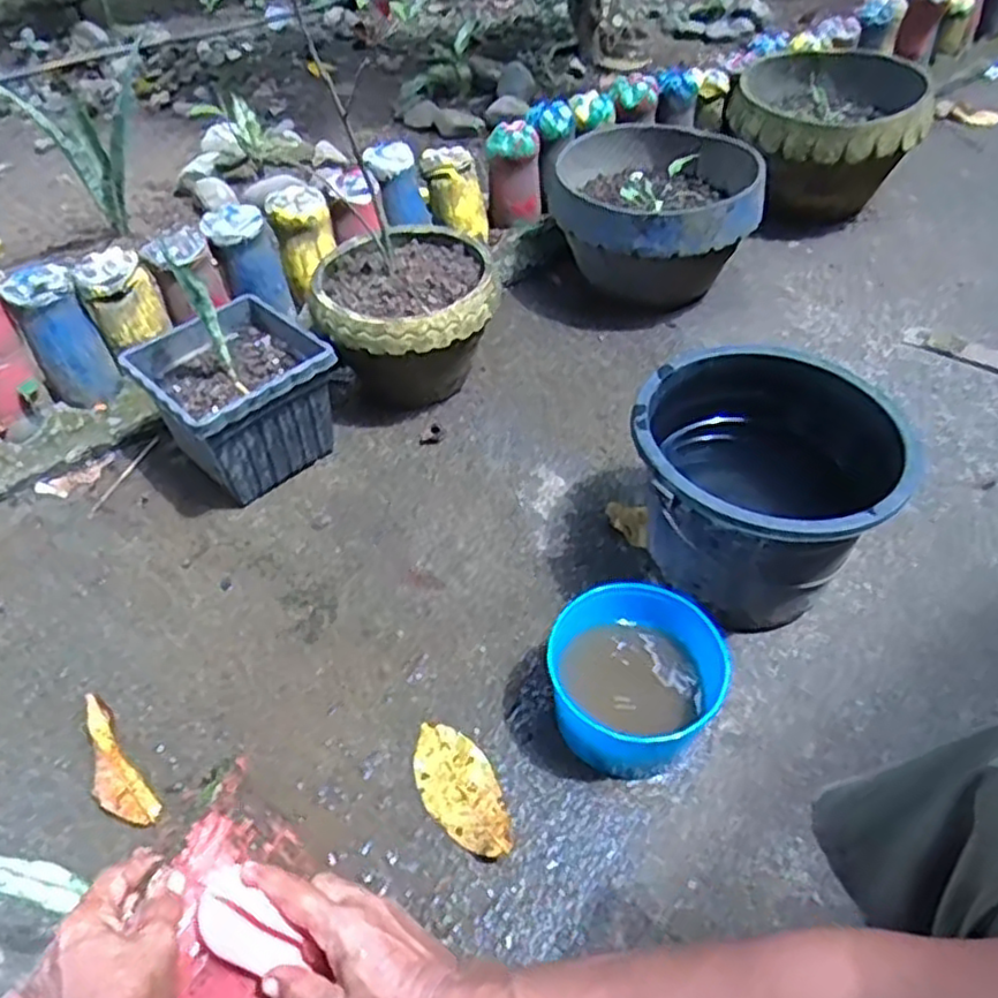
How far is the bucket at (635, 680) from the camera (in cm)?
76.8
